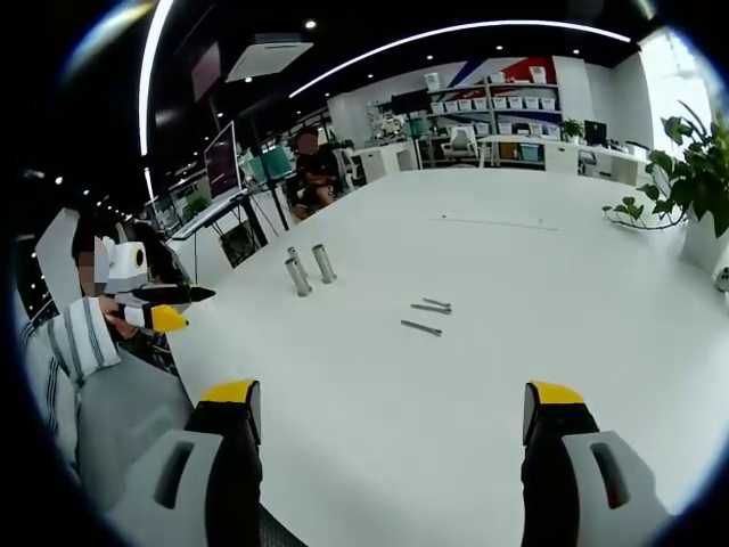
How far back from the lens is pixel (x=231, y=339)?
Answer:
In this image, the depth of pixel (x=231, y=339) is roughly 336 millimeters.
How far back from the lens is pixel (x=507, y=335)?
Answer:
In this image, the depth of pixel (x=507, y=335) is roughly 232 millimeters.
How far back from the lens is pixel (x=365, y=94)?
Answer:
In this image, the depth of pixel (x=365, y=94) is roughly 4890 millimeters.
